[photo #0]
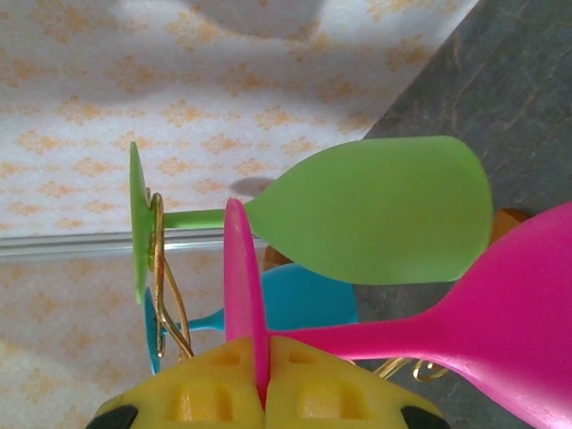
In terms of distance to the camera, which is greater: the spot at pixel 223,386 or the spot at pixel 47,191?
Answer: The spot at pixel 47,191 is further.
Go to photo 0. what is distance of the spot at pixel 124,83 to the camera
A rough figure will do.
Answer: Roughly 19 in.
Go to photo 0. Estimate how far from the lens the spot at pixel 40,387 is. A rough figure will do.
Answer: Close to 30 in.
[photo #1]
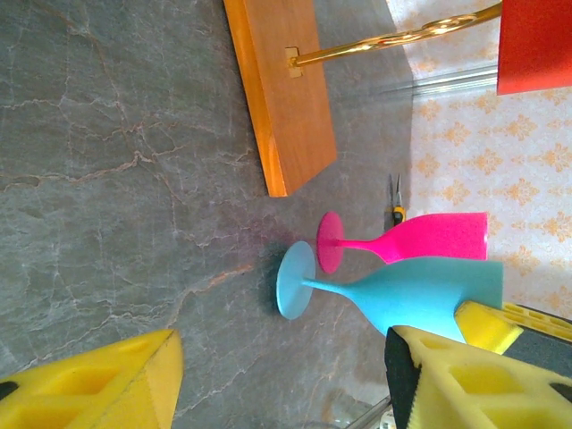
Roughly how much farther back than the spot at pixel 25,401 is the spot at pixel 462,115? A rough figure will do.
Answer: 30 in farther.
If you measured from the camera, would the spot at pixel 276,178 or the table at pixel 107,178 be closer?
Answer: The table at pixel 107,178, by the look of it.
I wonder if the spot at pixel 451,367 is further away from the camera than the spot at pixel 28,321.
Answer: no
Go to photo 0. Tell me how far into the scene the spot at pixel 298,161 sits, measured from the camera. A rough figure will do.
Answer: Approximately 28 in.
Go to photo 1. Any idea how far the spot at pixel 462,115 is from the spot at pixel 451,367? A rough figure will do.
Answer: About 35 in, straight-line.
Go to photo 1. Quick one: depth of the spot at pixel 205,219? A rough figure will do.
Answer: I'd estimate 10 in.
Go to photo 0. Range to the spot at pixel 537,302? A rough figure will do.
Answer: Depth: 4 in.
